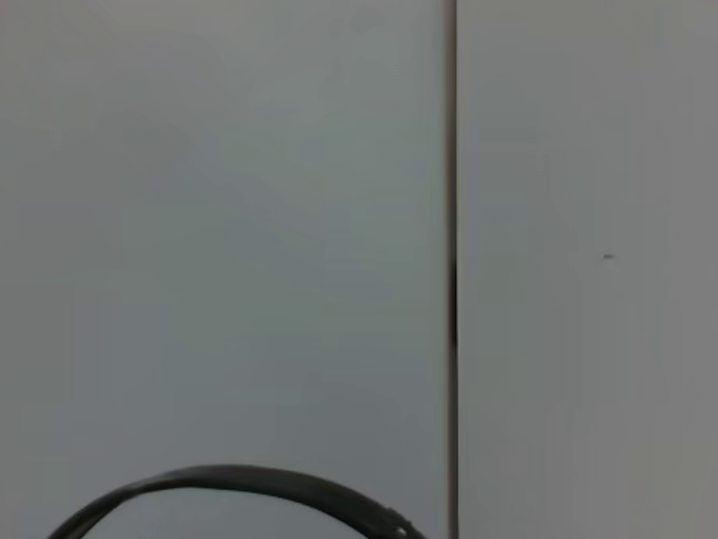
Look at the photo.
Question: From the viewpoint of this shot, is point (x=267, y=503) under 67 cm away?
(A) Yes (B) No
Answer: (A)

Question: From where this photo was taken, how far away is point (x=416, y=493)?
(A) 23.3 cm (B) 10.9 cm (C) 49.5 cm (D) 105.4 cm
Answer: (C)

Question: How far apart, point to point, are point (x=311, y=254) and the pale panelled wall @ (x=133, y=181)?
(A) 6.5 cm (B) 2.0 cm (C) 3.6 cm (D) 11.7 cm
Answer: (D)

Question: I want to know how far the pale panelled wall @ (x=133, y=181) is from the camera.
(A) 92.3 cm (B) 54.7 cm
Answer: (B)

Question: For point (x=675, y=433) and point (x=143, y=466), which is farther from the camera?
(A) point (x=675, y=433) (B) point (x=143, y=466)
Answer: (B)

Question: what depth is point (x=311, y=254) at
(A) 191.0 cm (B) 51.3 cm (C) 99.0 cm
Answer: (B)

